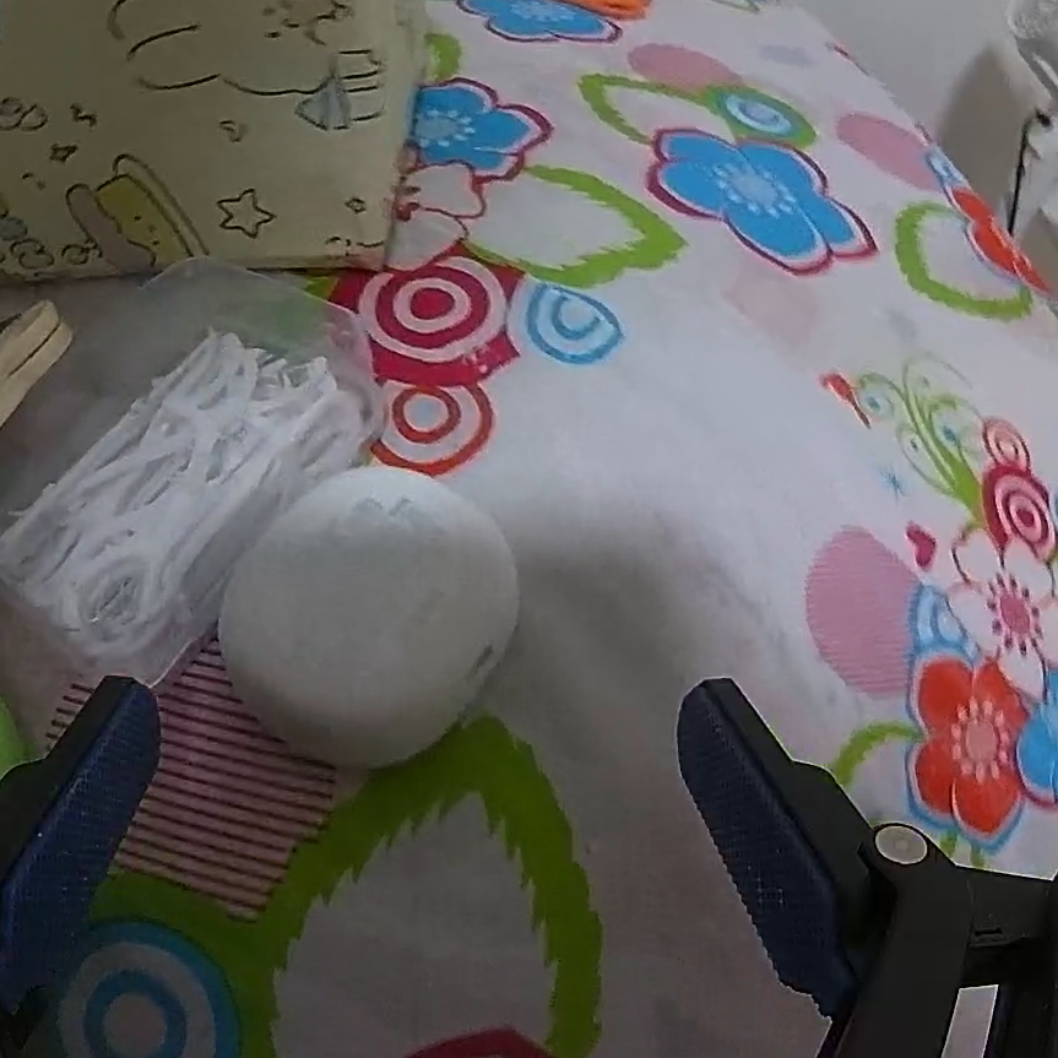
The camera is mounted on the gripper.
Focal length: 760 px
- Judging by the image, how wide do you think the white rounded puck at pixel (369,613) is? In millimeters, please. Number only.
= 52
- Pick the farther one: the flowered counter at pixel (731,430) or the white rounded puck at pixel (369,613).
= flowered counter
